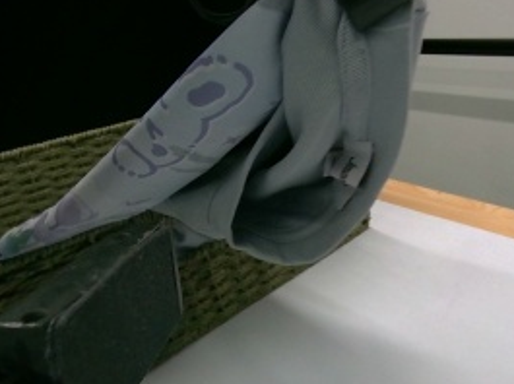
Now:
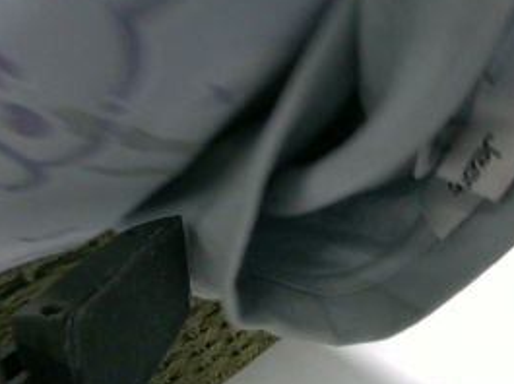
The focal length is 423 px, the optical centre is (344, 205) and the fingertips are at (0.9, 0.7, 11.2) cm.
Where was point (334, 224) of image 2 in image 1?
[287, 207]
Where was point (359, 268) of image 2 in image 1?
[299, 228]
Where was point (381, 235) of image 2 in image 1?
[312, 211]
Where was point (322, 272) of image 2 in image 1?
[279, 231]
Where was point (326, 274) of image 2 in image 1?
[281, 232]
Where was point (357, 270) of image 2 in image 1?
[298, 229]
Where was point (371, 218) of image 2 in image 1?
[307, 202]
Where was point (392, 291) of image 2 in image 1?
[315, 239]
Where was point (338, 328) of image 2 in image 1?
[285, 257]
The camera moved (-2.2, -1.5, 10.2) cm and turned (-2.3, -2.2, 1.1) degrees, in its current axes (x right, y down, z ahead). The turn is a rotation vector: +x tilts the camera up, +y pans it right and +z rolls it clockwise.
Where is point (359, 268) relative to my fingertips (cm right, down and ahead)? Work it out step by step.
Same point in image 1: (299, 228)
Lens distortion: small
With the camera's turn undone = (299, 228) rotated by (2.3, 2.2, -1.1) degrees = (316, 212)
Parallax in y = 212 − 268 = -56 px
Pixels from centre = 212 − 205 = 7 px
Depth = (focal length × move down − pixels from centre × move ahead) / parallax = (423 × (-1.5) − 7 × 10.2) / (-56) = (-634.5 − 71.4) / (-56) = -705.9 / (-56) = 12.6 cm
Right of the camera = (x − centre x) × depth / focal length = (359 − 344) × 12.6 / 423 = 0.4 cm
Down from the camera = (y − centre y) × depth / focal length = (268 − 205) × 12.6 / 423 = 1.9 cm
Offset = (right, down, depth) − fingertips = (0.4, 1.9, 12.6) − (0.9, 0.7, 11.2) = (-0.5, 1.2, 1.4) cm
Is that point where the fingertips would close? maybe
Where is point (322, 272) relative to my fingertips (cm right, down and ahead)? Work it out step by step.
Same point in image 1: (279, 231)
Lens distortion: small
With the camera's turn undone = (279, 231) rotated by (2.3, 2.2, -1.1) degrees = (296, 215)
Parallax in y = 215 − 272 = -57 px
Pixels from centre = 215 − 205 = 10 px
Depth = (focal length × move down − pixels from centre × move ahead) / parallax = (423 × (-1.5) − 10 × 10.2) / (-57) = (-634.5 − 102) / (-57) = -736.5 / (-57) = 12.9 cm
Right of the camera = (x − centre x) × depth / focal length = (322 − 344) × 12.9 / 423 = -0.7 cm
Down from the camera = (y − centre y) × depth / focal length = (272 − 205) × 12.9 / 423 = 2.0 cm
Offset = (right, down, depth) − fingertips = (-0.7, 2.0, 12.9) − (0.9, 0.7, 11.2) = (-1.6, 1.3, 1.7) cm
Is that point where the fingertips would close? no
